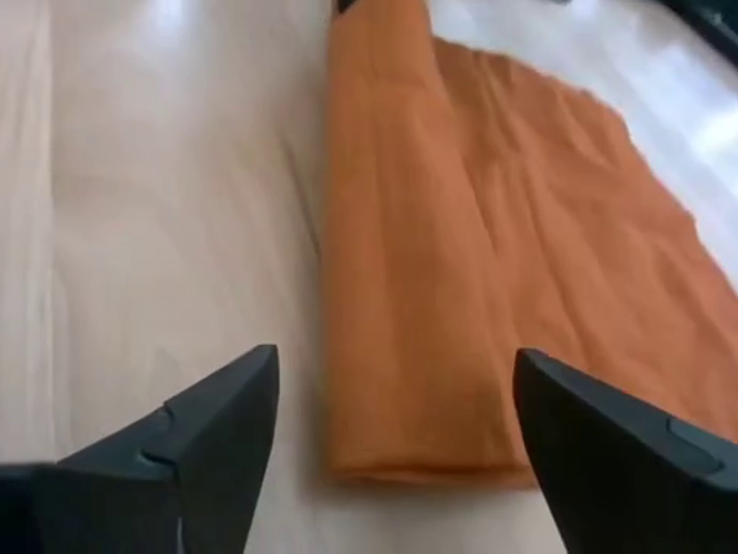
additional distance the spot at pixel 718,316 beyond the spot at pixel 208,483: 143 mm.
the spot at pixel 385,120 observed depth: 169 mm.
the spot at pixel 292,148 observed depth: 169 mm.
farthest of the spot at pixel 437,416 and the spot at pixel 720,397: The spot at pixel 720,397.
